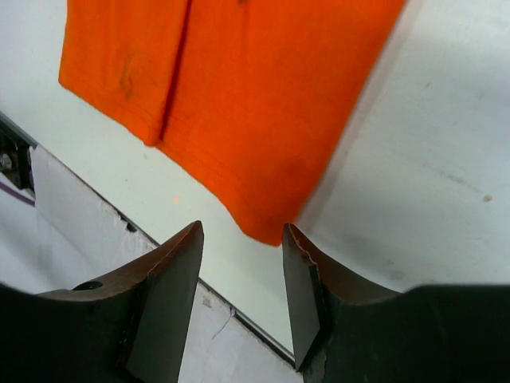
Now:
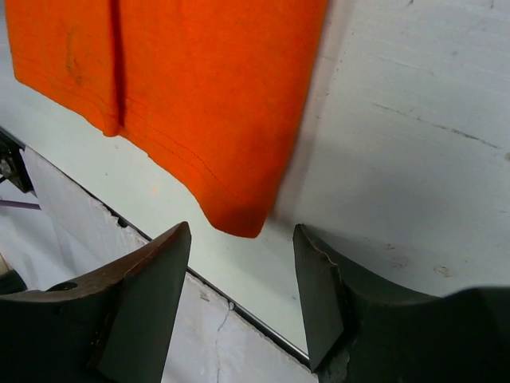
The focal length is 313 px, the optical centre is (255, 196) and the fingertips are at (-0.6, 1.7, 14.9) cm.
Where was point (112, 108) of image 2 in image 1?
[158, 123]
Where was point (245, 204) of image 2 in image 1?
[275, 217]
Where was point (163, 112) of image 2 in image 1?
[208, 133]
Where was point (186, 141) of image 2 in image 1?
[227, 160]
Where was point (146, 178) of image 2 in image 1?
[170, 187]
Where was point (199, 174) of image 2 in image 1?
[234, 189]
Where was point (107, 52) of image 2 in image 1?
[166, 77]
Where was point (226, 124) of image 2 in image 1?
[267, 150]
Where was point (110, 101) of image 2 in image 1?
[157, 117]
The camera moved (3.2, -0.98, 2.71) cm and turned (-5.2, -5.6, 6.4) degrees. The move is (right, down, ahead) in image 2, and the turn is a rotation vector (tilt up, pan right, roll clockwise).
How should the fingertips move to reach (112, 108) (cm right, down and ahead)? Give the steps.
In image 1: (158, 123)
Lens distortion: small
With the camera's turn undone = (158, 123) rotated by (5.2, 5.6, -6.4) degrees = (180, 104)
Shift in x = 180 - 112 = 68 px
Pixels from centre = 180 - 255 = -75 px
Depth = (focal length * move right - pixels from centre * move ahead) / shift = (313 * 3.2 - (-75) * 2.71) / 68 = (1001.6 - (-203.25)) / 68 = 1204.85 / 68 = 17.7 cm
Right of the camera = (x - centre x) * depth / focal length = (112 - 255) * 17.7 / 313 = -8.1 cm
Down from the camera = (y - centre y) * depth / focal length = (108 - 196) * 17.7 / 313 = -5.0 cm
From the fingertips = (right, down, depth) - fingertips = (-8.1, -5.0, 17.7) - (-0.6, 1.7, 14.9) = (-7.5, -6.7, 2.8) cm
Would closing now pinch that exact spot? no
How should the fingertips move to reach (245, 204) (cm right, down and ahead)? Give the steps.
In image 1: (275, 217)
Lens distortion: small
With the camera's turn undone = (275, 217) rotated by (5.2, 5.6, -6.4) degrees = (307, 185)
Shift in x = 307 - 245 = 62 px
Pixels from centre = 307 - 255 = 52 px
Depth = (focal length * move right - pixels from centre * move ahead) / shift = (313 * 3.2 - 52 * 2.71) / 62 = (1001.6 - 140.92) / 62 = 860.68 / 62 = 13.9 cm
Right of the camera = (x - centre x) * depth / focal length = (245 - 255) * 13.9 / 313 = -0.4 cm
Down from the camera = (y - centre y) * depth / focal length = (204 - 196) * 13.9 / 313 = 0.4 cm
From the fingertips = (right, down, depth) - fingertips = (-0.4, 0.4, 13.9) - (-0.6, 1.7, 14.9) = (0.2, -1.3, -1.0) cm
Would closing now pinch that exact spot? maybe
